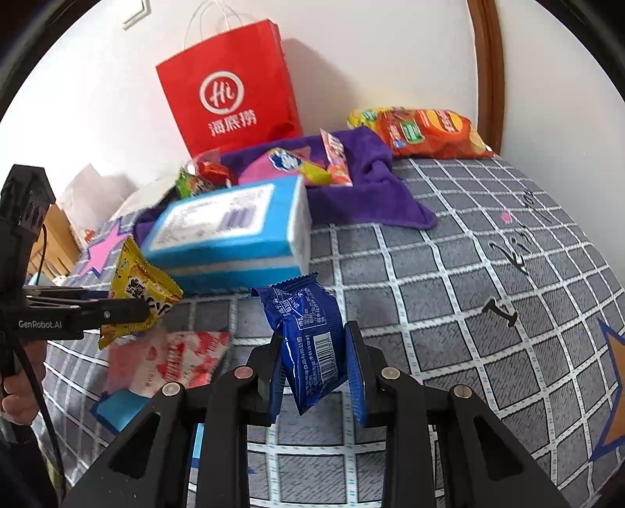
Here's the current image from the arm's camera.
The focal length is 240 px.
**Question:** How far is the red paper bag at (231, 90) from the pink-and-white strawberry packet at (176, 360)? Answer in a sentence.
**Answer:** The distance from the red paper bag at (231, 90) to the pink-and-white strawberry packet at (176, 360) is 0.414 m.

**Question:** Which has more distance from the camera: the grey checked blanket at (449, 274) or the blue snack packet at (309, 340)? Answer in a sentence.
**Answer:** For the blue snack packet at (309, 340) versus the grey checked blanket at (449, 274), the deeper object is the grey checked blanket.

**Question:** Does the pink-and-white strawberry packet at (176, 360) appear deeper in the image than the red paper bag at (231, 90)?
**Answer:** No

**Question:** how far the orange chip bag at (430, 135) from the grey checked blanket at (449, 274)
Answer in a sentence.
**Answer:** The straight-line distance between the orange chip bag at (430, 135) and the grey checked blanket at (449, 274) is 0.254 m.

